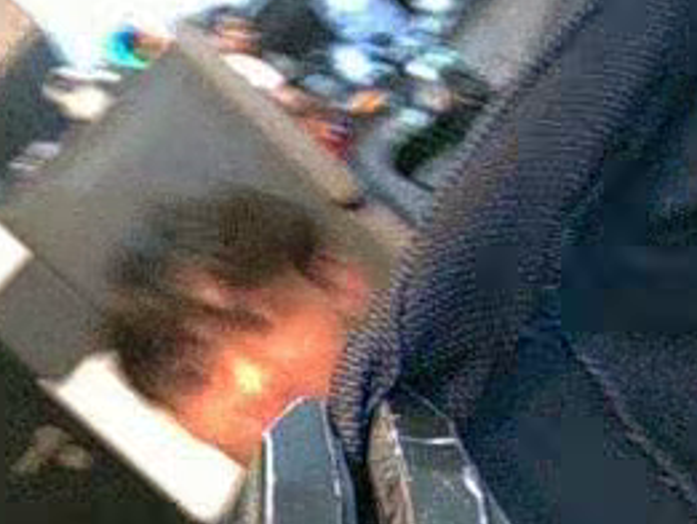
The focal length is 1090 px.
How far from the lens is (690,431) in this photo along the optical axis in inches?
4.74

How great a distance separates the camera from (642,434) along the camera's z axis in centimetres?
11.9

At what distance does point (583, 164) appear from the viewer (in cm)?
10.2

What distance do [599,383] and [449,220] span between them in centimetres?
3.2

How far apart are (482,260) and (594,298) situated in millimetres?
25

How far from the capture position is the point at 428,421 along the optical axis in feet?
0.296

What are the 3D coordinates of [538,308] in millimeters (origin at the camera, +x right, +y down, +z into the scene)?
(20, 5, 116)

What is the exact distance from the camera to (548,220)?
0.101 meters

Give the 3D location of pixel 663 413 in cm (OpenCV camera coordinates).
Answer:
(3.4, 1.6, 12.0)

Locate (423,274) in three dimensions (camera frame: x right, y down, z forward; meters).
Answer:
(0.007, 0.001, 0.098)

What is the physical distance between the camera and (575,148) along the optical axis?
0.332 feet

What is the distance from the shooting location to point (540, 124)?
0.100m

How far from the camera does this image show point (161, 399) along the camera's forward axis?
76.7 cm

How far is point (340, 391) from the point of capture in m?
0.094
